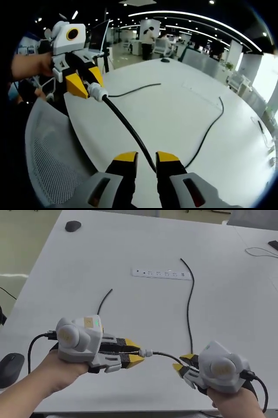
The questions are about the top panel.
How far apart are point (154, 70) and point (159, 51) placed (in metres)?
2.43

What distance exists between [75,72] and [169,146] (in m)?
0.29

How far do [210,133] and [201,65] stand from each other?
3.030 feet

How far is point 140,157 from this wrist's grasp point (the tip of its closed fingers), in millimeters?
123

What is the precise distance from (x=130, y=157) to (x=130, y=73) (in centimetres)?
57.6

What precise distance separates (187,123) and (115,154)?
0.897 feet

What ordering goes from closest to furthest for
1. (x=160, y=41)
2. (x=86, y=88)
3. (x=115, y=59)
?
(x=86, y=88), (x=160, y=41), (x=115, y=59)

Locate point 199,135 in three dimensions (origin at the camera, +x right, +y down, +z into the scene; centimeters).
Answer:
(20.9, 10.2, 28.0)

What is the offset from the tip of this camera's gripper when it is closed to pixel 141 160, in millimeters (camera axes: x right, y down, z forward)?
(-8, 80, 92)

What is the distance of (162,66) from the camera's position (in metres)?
0.75

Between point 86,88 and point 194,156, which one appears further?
point 194,156

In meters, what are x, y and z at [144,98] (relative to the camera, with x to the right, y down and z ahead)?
(0.003, -0.038, 0.400)

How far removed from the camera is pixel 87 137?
0.809 feet

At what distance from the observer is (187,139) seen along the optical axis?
270mm

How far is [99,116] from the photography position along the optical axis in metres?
0.31

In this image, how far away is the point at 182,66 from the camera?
0.84 m

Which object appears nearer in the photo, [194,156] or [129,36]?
[194,156]

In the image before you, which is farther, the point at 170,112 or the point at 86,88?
the point at 170,112

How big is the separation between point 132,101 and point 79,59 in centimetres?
27.5

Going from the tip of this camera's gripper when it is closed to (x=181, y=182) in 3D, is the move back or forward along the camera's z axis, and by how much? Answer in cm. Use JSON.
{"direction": "back", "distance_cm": 8.1}

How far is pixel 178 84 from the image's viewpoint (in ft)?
1.73

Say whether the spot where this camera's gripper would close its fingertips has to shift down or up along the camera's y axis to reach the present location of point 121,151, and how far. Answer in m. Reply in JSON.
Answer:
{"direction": "down", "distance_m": 0.061}

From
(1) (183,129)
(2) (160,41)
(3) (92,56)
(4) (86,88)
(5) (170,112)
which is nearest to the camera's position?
(4) (86,88)

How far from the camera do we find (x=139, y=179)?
0.18m

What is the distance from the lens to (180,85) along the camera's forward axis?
0.53 meters

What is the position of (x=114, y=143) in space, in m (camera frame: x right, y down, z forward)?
(-0.083, 0.105, 0.247)

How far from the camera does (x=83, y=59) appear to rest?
131 mm
